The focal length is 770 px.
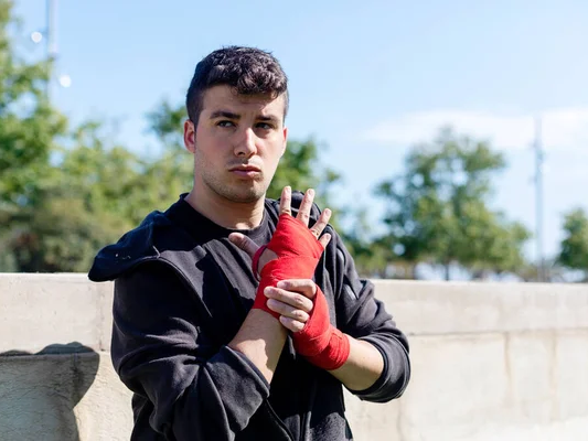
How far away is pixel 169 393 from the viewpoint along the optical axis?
1811 millimetres

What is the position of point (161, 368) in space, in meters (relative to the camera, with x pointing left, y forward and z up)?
(0.31, 1.83, -0.35)

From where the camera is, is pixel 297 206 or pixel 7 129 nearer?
pixel 297 206

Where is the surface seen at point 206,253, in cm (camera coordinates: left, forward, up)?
(24, 211, -9)

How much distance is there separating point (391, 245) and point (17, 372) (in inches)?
1931

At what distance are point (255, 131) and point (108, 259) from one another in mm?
559

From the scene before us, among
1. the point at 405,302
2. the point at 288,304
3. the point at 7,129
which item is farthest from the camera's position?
the point at 7,129

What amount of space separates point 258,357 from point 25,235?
19.6 m

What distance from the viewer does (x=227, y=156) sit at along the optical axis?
2182mm

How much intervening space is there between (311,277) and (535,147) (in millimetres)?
45989

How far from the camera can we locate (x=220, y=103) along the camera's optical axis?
2176 mm

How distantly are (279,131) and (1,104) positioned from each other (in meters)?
19.0

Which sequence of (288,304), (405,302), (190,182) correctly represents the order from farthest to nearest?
(190,182), (405,302), (288,304)

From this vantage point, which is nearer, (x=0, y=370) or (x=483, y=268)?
(x=0, y=370)

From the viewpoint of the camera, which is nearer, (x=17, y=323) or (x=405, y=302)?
(x=17, y=323)

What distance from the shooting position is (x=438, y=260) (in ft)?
169

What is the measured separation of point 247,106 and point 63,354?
1031mm

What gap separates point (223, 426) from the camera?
1807 millimetres

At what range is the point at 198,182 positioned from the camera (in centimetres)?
224

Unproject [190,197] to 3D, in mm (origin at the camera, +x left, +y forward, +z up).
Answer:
(306, 2276, 67)

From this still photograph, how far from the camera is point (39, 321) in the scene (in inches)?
96.2

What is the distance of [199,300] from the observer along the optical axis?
1.97m

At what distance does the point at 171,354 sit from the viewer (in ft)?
6.12
